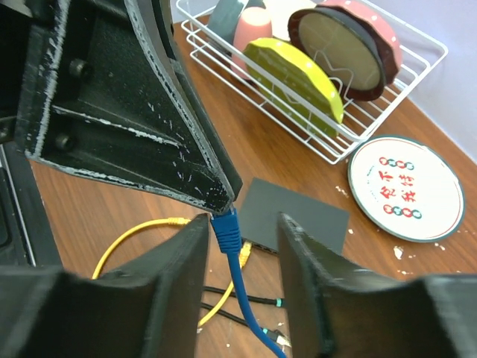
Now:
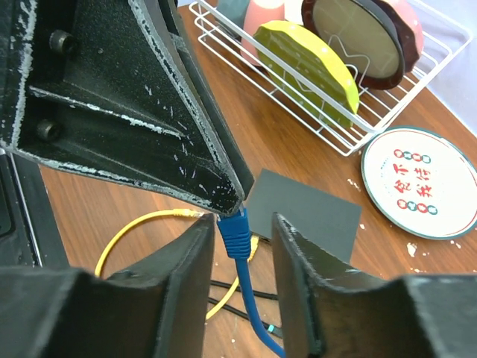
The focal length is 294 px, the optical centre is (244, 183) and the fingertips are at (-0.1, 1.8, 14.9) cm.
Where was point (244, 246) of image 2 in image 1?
[235, 242]
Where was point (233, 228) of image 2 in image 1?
[225, 225]
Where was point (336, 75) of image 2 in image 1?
[321, 88]
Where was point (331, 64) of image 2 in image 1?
[316, 78]
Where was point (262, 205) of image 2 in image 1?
[254, 212]
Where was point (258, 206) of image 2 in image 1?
[250, 213]
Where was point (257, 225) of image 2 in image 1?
[250, 231]
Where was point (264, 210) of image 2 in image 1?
[256, 217]
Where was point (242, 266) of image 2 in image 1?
[235, 263]
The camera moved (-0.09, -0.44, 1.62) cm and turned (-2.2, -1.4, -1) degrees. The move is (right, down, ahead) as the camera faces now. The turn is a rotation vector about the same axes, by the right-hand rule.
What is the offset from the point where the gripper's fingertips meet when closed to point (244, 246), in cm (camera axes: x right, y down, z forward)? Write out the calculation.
Same point in image 1: (235, 242)
Lens distortion: small
With the camera's turn undone = (235, 242) rotated by (2.2, 1.4, 1) degrees = (241, 230)
Shift in y = 230 − 246 = -16 px
Pixels from centre = 230 − 183 = 47 px
Depth = (focal length × move down − pixels from centre × move ahead) / shift = (294 × (-0.44) − 47 × 1.62) / (-16) = (-129.36 − 76.14) / (-16) = -205.5 / (-16) = 12.8 cm
Right of the camera = (x − centre x) × depth / focal length = (244 − 244) × 12.8 / 294 = 0.0 cm
Down from the camera = (y − centre y) × depth / focal length = (246 − 183) × 12.8 / 294 = 2.7 cm
From the fingertips = (right, down, depth) − fingertips = (0.0, 2.7, 12.8) − (-0.1, 1.8, 14.9) = (0.1, 0.9, -2.1) cm
Is that point where the fingertips would close? maybe
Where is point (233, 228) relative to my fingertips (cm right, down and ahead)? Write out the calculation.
Same point in image 1: (225, 225)
Lens distortion: small
With the camera's turn undone = (225, 225) rotated by (2.2, 1.4, 1) degrees = (232, 213)
Shift in y = 213 − 228 = -15 px
Pixels from centre = 213 − 183 = 30 px
Depth = (focal length × move down − pixels from centre × move ahead) / shift = (294 × (-0.44) − 30 × 1.62) / (-15) = (-129.36 − 48.6) / (-15) = -177.96 / (-15) = 11.9 cm
Right of the camera = (x − centre x) × depth / focal length = (233 − 244) × 11.9 / 294 = -0.4 cm
Down from the camera = (y − centre y) × depth / focal length = (228 − 183) × 11.9 / 294 = 1.8 cm
From the fingertips = (right, down, depth) − fingertips = (-0.4, 1.8, 11.9) − (-0.1, 1.8, 14.9) = (-0.3, 0.0, -3.0) cm
Is that point where the fingertips would close? no
